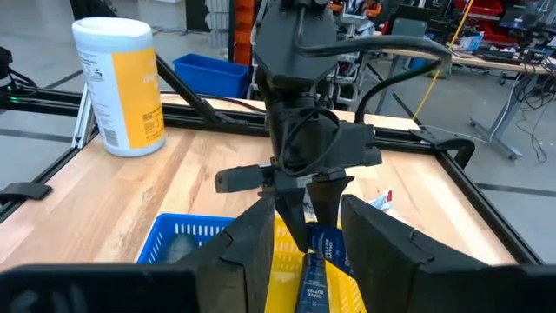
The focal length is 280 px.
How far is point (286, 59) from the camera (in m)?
0.207
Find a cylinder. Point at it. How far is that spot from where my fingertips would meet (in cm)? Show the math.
Where the fingertips would meet: at (306, 206), depth ≈ 10.9 cm
Cylinder: at (113, 39), depth ≈ 39.3 cm
Ahead = object depth - fingertip depth = 39.3 - 10.9 = 28.4 cm
Right of the fingertips ≈ -24.5 cm
Down from the fingertips ≈ -18.6 cm
Distance = √(ahead² + right² + down²) = √(28.4² + (-24.5)² + (-18.6)²) = 41.9 cm
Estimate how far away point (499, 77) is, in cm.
461.6
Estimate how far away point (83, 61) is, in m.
0.412
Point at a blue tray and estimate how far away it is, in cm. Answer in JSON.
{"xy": [201, 226], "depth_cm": 34.0}
